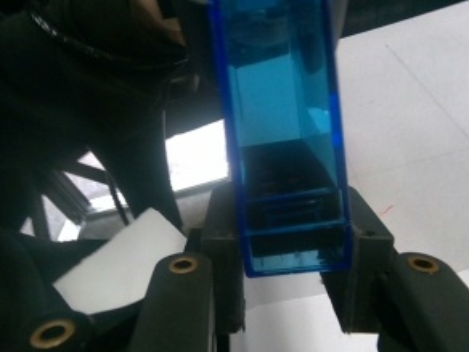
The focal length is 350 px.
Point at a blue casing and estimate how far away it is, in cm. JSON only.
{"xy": [283, 134], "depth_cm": 8.5}
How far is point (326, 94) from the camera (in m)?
0.075
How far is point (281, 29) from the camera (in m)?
0.080
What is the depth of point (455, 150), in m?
0.264
